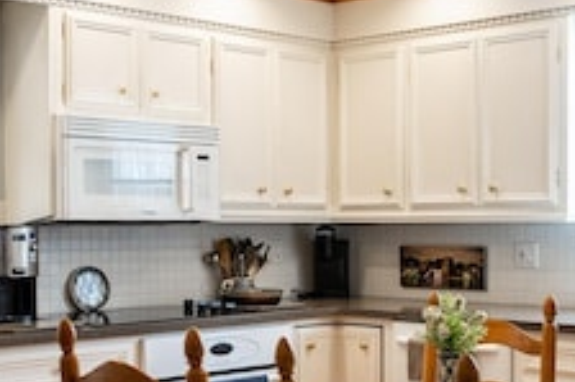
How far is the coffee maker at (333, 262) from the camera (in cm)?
562.5
